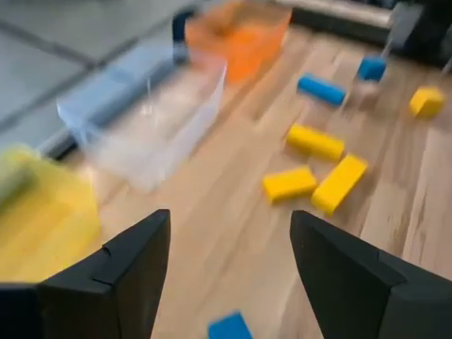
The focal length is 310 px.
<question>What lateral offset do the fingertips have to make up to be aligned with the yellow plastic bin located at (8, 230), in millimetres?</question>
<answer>left 229 millimetres</answer>
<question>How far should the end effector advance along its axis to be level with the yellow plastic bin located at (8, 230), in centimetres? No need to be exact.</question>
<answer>19 centimetres</answer>
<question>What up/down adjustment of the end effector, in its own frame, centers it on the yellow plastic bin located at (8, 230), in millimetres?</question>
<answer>down 117 millimetres</answer>
